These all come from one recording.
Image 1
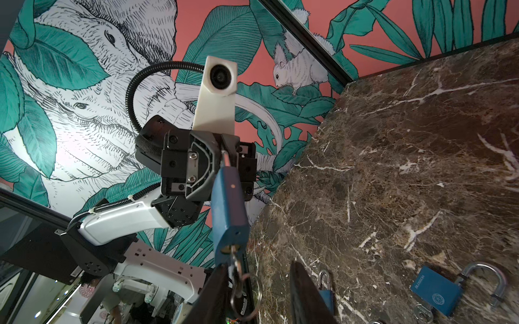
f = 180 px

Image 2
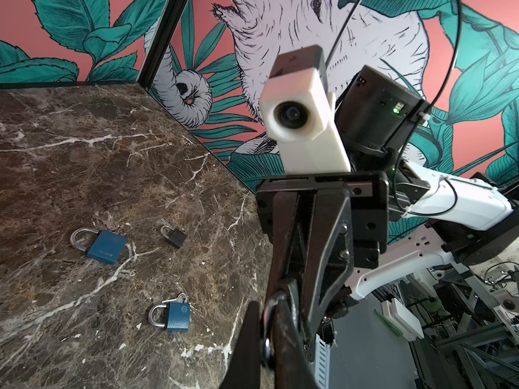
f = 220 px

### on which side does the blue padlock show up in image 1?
right

